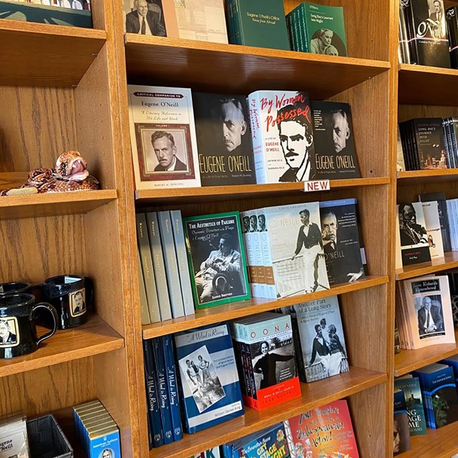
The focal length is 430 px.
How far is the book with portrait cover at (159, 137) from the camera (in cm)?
110.2
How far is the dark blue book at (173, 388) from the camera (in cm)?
114.6
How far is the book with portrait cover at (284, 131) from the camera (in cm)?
127.0
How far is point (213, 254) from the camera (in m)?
1.246
